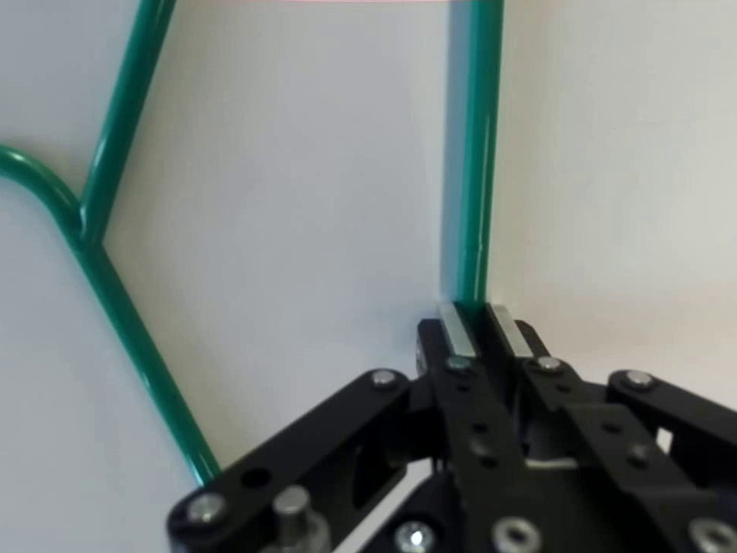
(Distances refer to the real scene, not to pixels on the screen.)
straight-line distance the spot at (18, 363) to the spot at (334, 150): 123 mm
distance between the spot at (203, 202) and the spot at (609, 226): 124 mm
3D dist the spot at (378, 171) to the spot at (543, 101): 52 mm
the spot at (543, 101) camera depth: 152 mm
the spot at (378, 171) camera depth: 156 mm
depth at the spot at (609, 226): 161 mm
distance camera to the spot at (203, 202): 158 mm
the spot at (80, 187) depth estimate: 157 mm
